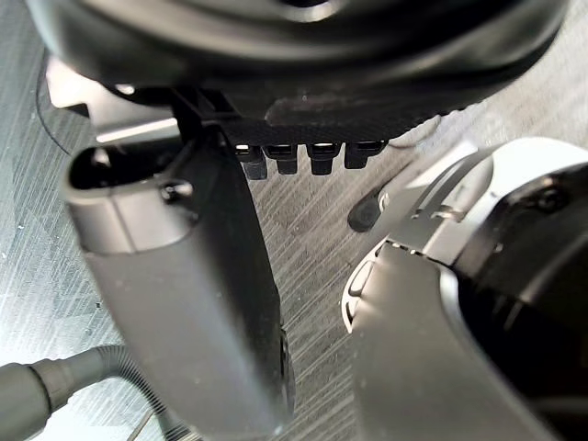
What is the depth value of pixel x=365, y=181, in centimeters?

60.7 cm, roughly.

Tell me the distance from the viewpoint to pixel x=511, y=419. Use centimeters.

Roughly 6.1 cm from the viewpoint.

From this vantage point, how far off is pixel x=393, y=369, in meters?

I'd estimate 0.101 m.

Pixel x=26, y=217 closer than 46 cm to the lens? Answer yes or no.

No.

